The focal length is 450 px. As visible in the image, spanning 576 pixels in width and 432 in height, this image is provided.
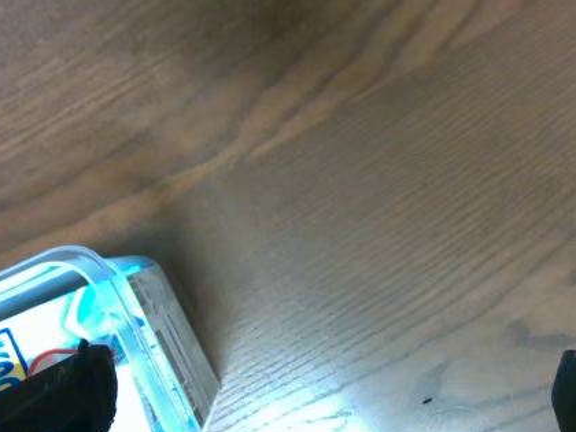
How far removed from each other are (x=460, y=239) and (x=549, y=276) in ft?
0.22

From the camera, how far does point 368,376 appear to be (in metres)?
0.29

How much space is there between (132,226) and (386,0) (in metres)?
0.22

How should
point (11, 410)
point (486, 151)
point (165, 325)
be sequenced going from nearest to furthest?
1. point (11, 410)
2. point (165, 325)
3. point (486, 151)

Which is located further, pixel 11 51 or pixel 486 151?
pixel 11 51

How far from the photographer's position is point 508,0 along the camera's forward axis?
283mm

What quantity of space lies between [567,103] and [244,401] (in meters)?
0.29

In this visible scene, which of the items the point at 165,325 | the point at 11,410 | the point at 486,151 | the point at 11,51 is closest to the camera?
the point at 11,410

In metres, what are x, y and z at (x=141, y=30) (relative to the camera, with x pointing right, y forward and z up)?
(-0.094, 0.301, 0.121)

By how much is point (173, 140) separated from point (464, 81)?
195 millimetres

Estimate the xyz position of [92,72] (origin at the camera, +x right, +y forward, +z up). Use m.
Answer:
(-0.126, 0.303, 0.094)

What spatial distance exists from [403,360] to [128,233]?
19.9cm

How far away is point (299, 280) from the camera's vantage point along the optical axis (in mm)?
293

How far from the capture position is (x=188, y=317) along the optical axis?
298 mm

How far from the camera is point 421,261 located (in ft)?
0.94

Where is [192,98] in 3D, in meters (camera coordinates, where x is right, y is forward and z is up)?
(-0.061, 0.299, 0.077)

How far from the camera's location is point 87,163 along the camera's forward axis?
0.30 metres

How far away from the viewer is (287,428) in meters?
0.29

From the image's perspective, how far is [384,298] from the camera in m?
0.29

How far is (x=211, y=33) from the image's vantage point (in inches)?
11.72

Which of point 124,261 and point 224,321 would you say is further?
point 224,321

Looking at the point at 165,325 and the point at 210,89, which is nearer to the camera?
the point at 165,325

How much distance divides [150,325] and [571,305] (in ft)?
0.86
